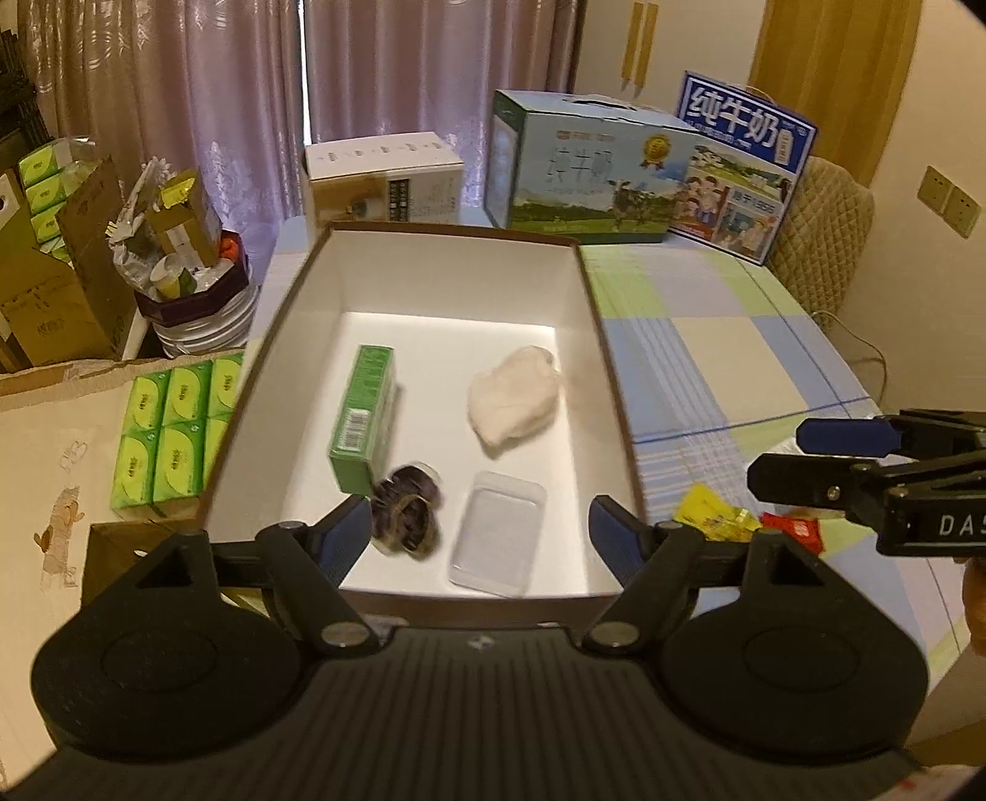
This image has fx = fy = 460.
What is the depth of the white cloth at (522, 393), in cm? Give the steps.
Actual size ~ 8.5 cm
Endpoints: (470, 425), (560, 372)
Apparent size = sqrt((560 - 470)**2 + (425 - 372)**2) = 104 px
Depth = focal length * actual size / apparent size = 460 * 8.5 / 104 = 37.6 cm
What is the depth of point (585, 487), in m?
0.34
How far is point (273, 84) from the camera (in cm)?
102.1
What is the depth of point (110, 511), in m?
0.46
